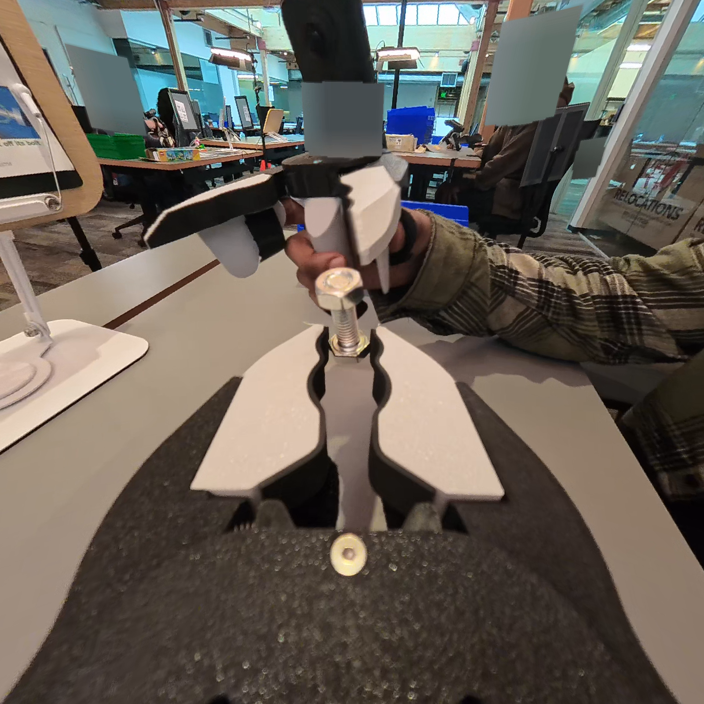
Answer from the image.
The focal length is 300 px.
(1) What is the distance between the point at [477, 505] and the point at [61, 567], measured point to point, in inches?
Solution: The 3D distance between the point at [477, 505] and the point at [61, 567] comes to 10.1 inches.
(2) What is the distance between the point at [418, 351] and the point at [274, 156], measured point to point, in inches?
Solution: The 3D distance between the point at [418, 351] and the point at [274, 156] comes to 144.6 inches.
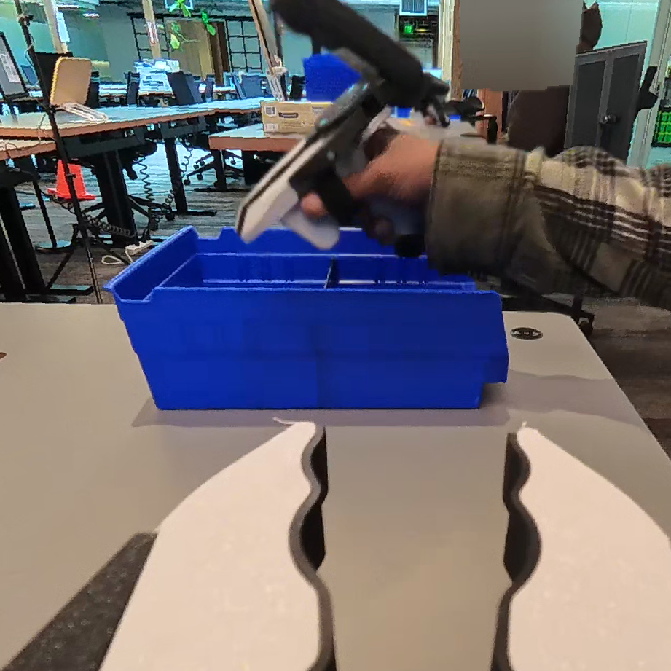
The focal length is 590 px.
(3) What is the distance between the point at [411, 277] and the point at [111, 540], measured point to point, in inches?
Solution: The 3D distance between the point at [411, 277] and the point at [111, 540] comes to 15.8 inches.
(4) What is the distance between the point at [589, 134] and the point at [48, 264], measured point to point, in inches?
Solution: The 3D distance between the point at [589, 134] and the point at [48, 264] comes to 129.2 inches.
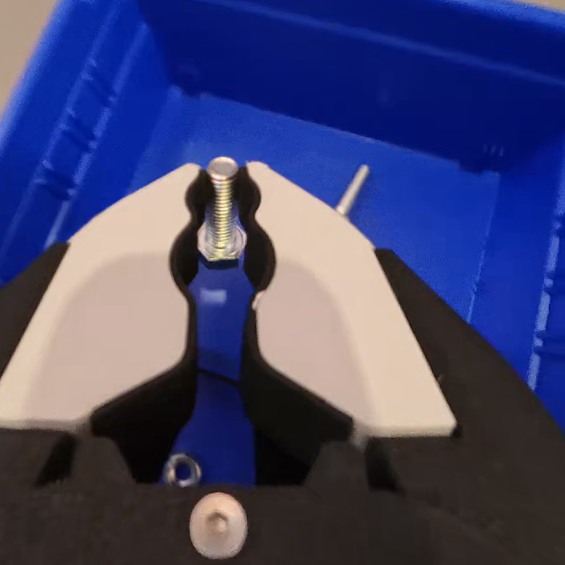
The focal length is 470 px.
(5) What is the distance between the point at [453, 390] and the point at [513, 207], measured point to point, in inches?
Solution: The 3D distance between the point at [453, 390] and the point at [513, 207] comes to 7.3 inches.
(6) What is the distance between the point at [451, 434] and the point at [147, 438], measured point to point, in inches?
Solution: The 3D distance between the point at [451, 434] and the point at [147, 438] comes to 1.7 inches.
